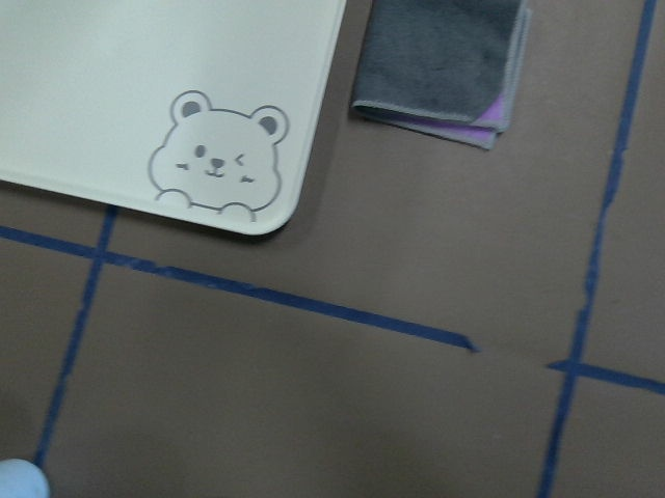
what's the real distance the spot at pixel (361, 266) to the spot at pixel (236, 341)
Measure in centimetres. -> My estimate is 11.9 centimetres.
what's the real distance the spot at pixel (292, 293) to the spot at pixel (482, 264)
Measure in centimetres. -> My estimate is 15.5 centimetres.
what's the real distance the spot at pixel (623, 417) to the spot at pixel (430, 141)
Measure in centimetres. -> My estimate is 26.4 centimetres.
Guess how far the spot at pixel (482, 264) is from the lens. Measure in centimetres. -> It's 38.6 centimetres away.
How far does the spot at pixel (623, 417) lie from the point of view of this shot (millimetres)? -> I'd estimate 370 millimetres.
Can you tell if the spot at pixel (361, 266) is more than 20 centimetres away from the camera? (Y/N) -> Y
